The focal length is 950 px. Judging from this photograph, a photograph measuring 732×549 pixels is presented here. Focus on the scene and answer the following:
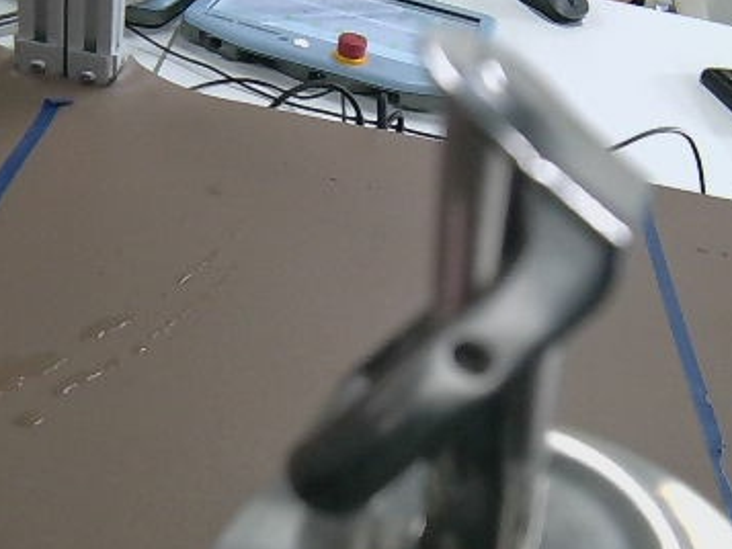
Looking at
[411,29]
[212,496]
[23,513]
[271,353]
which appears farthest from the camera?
[411,29]

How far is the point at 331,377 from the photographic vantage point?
0.467 m

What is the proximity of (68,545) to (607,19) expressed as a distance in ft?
3.539

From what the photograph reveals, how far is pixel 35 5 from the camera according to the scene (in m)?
0.605

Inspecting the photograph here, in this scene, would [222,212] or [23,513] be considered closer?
[23,513]

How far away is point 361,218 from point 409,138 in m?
0.117

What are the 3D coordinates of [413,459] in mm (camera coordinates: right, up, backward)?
(7, -27, -139)

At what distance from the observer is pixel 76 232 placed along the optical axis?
0.519 metres

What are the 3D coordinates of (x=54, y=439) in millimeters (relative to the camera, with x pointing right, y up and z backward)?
(-133, -71, -402)

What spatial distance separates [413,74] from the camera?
3.055ft

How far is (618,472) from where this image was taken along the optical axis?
16.9cm

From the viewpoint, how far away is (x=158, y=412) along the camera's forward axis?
42.5 centimetres

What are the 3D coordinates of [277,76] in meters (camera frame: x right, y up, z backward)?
(-0.085, 0.190, -0.922)

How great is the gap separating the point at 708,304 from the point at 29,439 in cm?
40.2

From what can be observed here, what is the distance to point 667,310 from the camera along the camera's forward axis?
1.874 ft

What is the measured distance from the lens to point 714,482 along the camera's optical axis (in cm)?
45.9

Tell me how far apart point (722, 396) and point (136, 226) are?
1.104 ft

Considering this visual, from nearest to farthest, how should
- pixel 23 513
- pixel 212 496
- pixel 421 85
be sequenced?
pixel 23 513 → pixel 212 496 → pixel 421 85

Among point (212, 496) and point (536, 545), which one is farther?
point (212, 496)

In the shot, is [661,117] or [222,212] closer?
[222,212]

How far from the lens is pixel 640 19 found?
1.276 meters

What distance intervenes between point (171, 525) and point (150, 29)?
27.04 inches

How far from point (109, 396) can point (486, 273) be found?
32.4 centimetres
